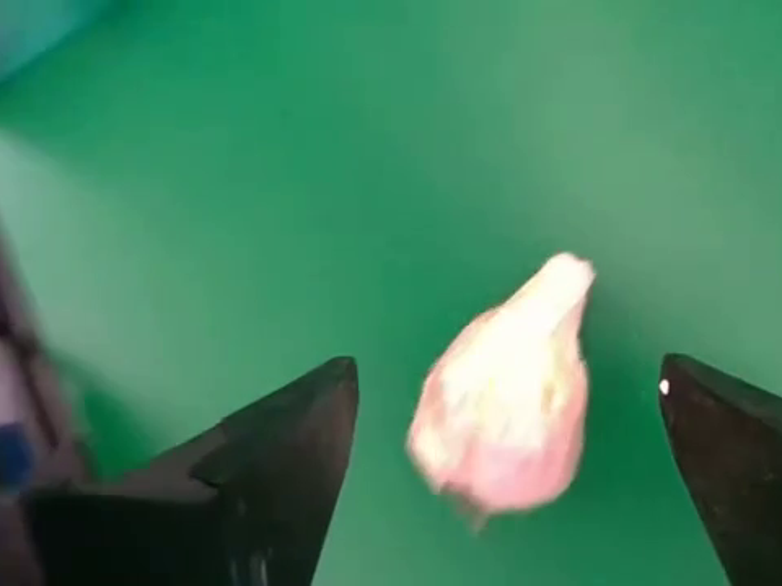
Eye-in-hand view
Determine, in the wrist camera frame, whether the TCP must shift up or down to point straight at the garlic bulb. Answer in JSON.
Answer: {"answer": "down"}
